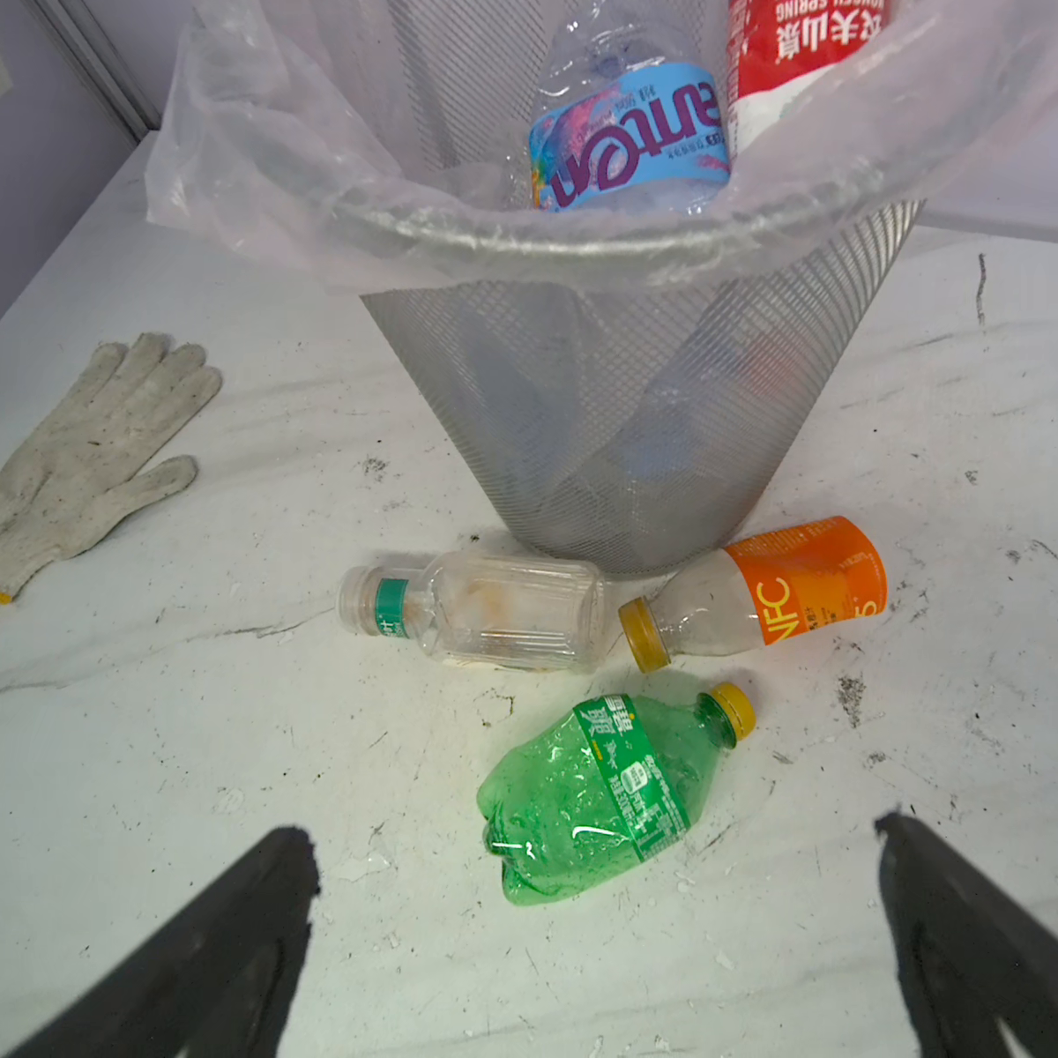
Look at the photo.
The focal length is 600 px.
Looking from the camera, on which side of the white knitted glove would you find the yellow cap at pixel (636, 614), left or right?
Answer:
Right
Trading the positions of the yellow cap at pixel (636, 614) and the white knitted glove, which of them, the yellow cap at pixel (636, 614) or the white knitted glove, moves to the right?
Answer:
The white knitted glove
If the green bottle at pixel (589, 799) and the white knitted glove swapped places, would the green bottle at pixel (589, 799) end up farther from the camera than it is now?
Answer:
Yes
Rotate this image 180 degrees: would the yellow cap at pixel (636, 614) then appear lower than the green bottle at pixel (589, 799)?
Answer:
Yes
